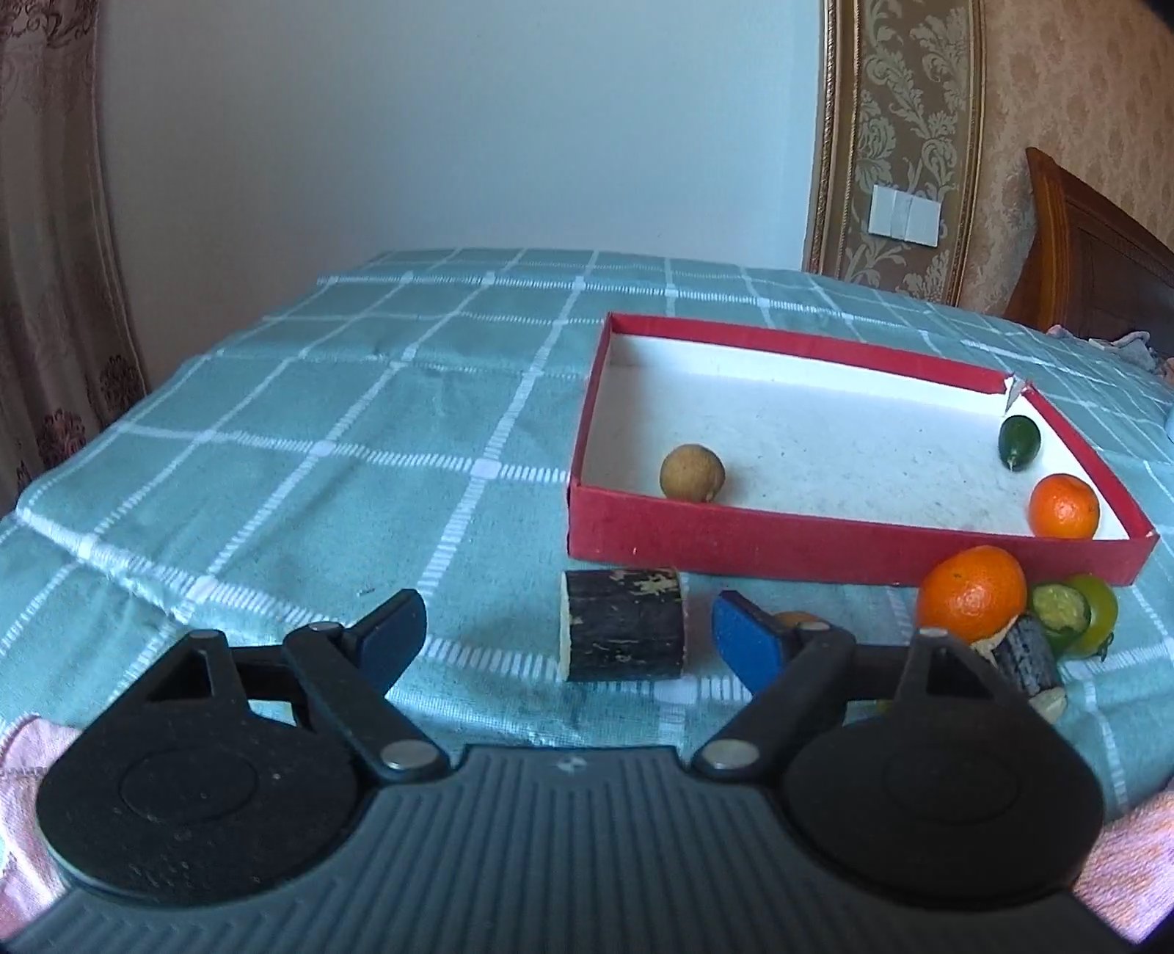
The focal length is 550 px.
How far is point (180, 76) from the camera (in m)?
0.55
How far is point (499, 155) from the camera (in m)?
0.73
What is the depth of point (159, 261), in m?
0.71
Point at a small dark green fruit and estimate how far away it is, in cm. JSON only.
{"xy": [1018, 441], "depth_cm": 24.9}
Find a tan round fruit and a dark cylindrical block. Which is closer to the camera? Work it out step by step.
Tan round fruit: at (691, 474), depth ≈ 21.2 cm
Dark cylindrical block: at (623, 635), depth ≈ 14.2 cm
Compare the depths: 14.2 < 21.2
Closer to the camera: dark cylindrical block
